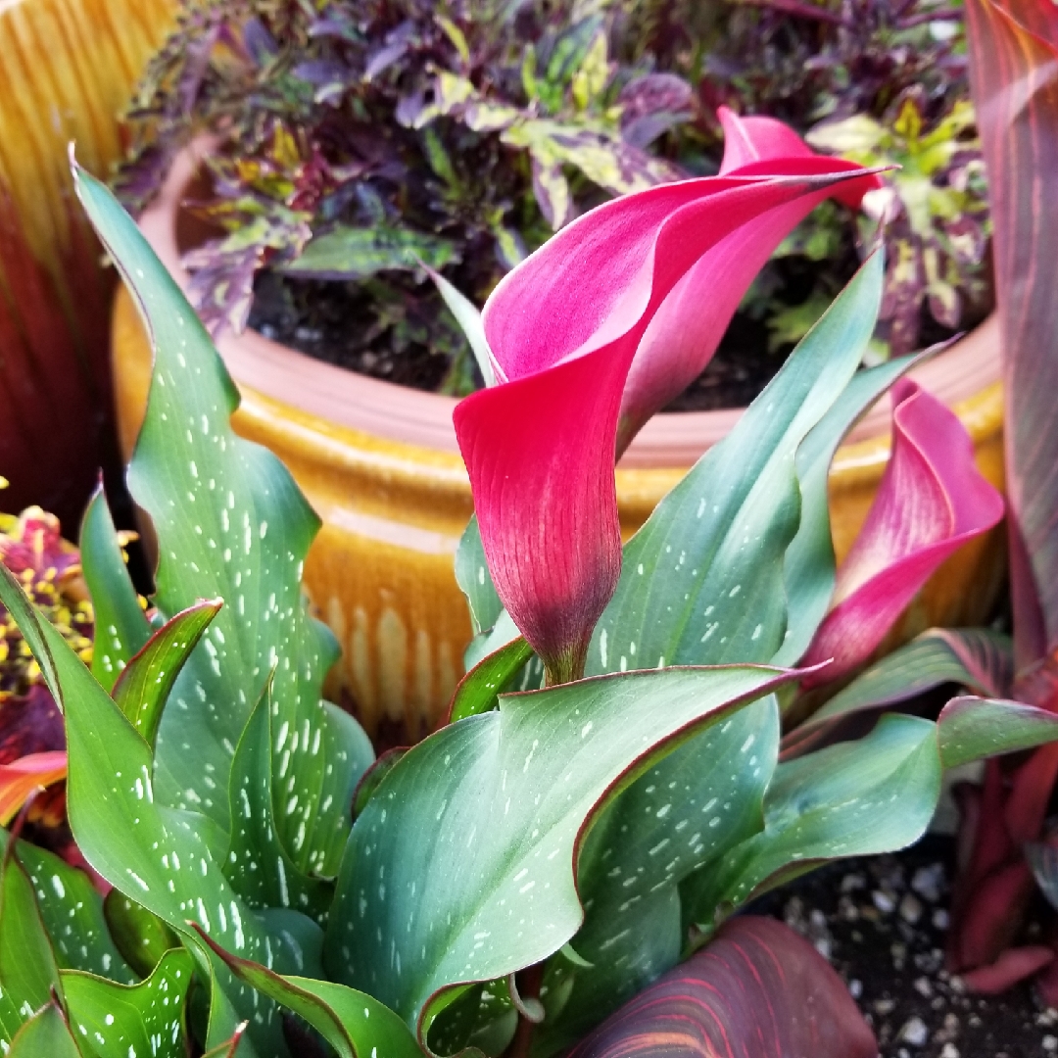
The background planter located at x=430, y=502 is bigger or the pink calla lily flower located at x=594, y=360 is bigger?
It's the background planter.
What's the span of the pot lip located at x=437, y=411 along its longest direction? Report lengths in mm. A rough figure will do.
317 millimeters, roughly.
